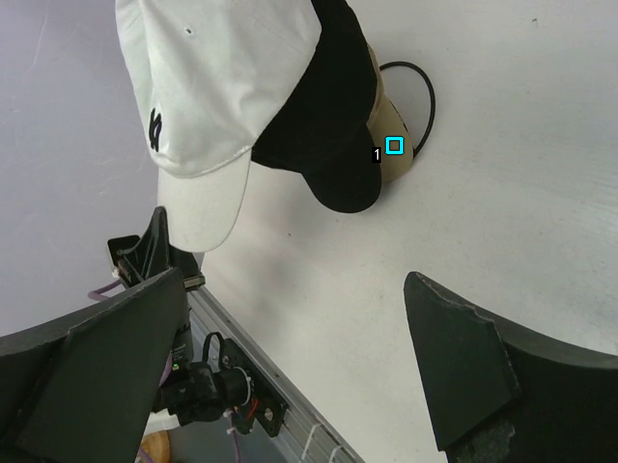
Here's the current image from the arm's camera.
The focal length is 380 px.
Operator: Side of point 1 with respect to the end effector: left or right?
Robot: right
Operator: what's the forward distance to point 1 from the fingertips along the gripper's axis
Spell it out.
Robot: twenty-five centimetres
